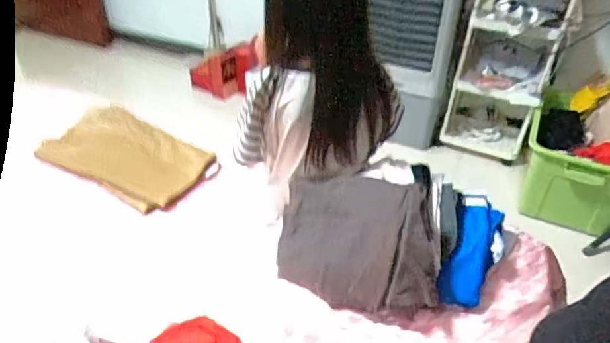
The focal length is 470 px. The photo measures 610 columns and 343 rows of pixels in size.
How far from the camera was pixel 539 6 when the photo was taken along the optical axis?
1837 mm

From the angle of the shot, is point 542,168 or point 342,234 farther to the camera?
point 542,168

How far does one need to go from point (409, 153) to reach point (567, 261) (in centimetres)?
76.6

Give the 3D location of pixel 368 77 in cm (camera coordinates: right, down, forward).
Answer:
(13.5, -20.2, 99.7)

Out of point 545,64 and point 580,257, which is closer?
point 580,257

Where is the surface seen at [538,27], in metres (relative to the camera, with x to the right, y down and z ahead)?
(0.937, -0.578, 1.873)

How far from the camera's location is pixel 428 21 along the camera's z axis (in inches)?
82.66

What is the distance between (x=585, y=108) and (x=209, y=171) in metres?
1.675

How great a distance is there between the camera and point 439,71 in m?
2.111

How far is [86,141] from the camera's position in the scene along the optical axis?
52.65 inches

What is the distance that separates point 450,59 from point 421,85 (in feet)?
0.647

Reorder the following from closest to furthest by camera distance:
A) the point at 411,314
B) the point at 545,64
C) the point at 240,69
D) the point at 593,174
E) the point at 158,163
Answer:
the point at 411,314 → the point at 158,163 → the point at 593,174 → the point at 545,64 → the point at 240,69

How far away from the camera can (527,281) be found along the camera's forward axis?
0.969 m

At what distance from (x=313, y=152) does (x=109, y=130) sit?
2.325 feet

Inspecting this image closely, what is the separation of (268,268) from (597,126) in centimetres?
164.2

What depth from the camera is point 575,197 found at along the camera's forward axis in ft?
5.568

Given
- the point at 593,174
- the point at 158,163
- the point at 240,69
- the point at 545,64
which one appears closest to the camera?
the point at 158,163

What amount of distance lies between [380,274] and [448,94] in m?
1.690

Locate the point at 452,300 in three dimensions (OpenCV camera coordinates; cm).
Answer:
(27.1, 23.7, 85.8)

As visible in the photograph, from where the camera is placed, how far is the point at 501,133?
226.4 cm

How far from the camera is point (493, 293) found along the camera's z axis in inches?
35.65

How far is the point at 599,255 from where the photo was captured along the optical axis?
5.620 ft

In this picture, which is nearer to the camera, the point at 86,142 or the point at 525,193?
the point at 86,142
